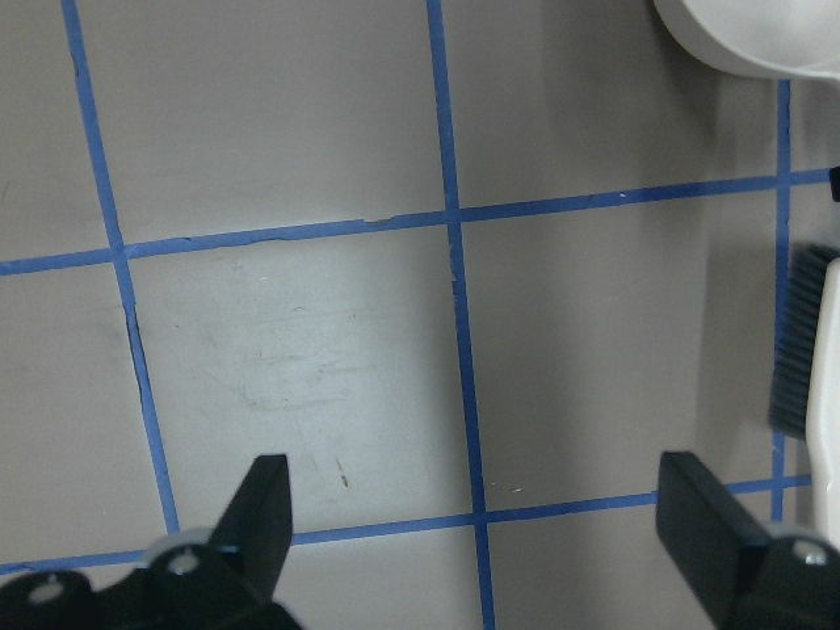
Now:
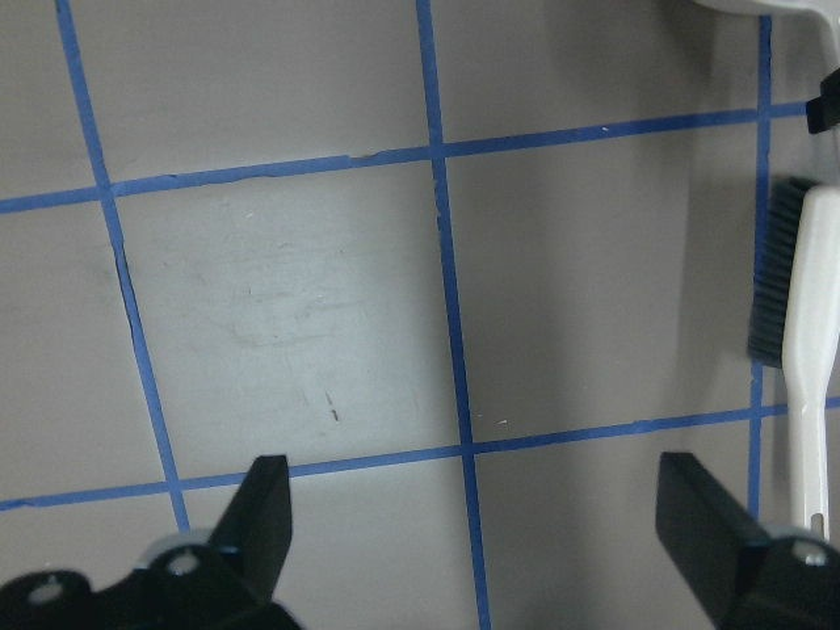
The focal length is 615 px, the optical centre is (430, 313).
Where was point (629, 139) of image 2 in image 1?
[647, 206]
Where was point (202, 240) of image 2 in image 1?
[214, 303]
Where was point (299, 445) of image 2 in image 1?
[308, 511]
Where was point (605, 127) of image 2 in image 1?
[623, 194]
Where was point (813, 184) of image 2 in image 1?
[835, 255]
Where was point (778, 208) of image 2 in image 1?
[800, 276]
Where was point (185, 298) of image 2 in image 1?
[195, 360]
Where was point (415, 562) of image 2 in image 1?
out of view
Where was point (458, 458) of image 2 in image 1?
[470, 527]
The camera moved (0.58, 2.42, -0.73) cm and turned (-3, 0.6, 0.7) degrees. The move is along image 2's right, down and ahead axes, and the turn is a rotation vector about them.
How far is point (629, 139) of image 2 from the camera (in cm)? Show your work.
Match in image 1: (647, 206)
Lens distortion: small
Without the rotation = (647, 206) rotated by (3, -0.6, -0.7) degrees = (641, 170)
Disparity in y = 170 - 139 = 31 px
Pixels from centre = 170 - 313 = -143 px
Depth = (focal length * move down - pixels from centre * move ahead) / disparity = (615 * 2.42 - (-143) * (-0.73)) / 31 = (1488.3 - 104.39) / 31 = 1383.91 / 31 = 44.6 cm
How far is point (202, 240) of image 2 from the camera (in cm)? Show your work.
Match in image 1: (214, 303)
Lens distortion: small
Without the rotation = (214, 303) rotated by (3, -0.6, -0.7) degrees = (206, 273)
Disparity in y = 273 - 240 = 33 px
Pixels from centre = 273 - 313 = -40 px
Depth = (focal length * move down - pixels from centre * move ahead) / disparity = (615 * 2.42 - (-40) * (-0.73)) / 33 = (1488.3 - 29.2) / 33 = 1459.1 / 33 = 44.2 cm
